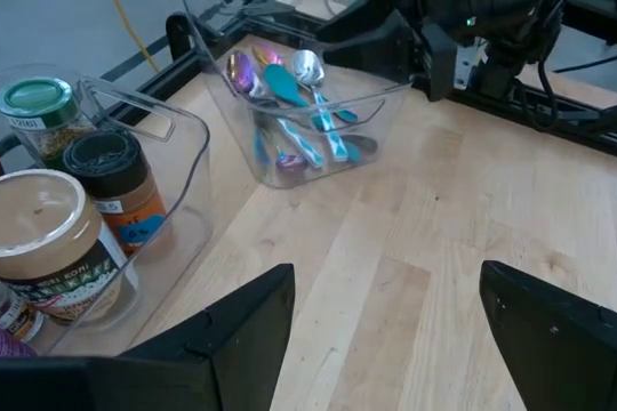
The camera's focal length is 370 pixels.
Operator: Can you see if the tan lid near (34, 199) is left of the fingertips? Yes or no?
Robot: Yes.
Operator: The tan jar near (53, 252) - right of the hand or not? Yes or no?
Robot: No.
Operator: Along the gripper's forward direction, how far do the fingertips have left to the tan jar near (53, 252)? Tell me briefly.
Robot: Looks like 72mm.
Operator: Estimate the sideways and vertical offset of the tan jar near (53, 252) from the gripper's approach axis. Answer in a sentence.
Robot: It's 164mm left and 30mm down in the gripper's frame.
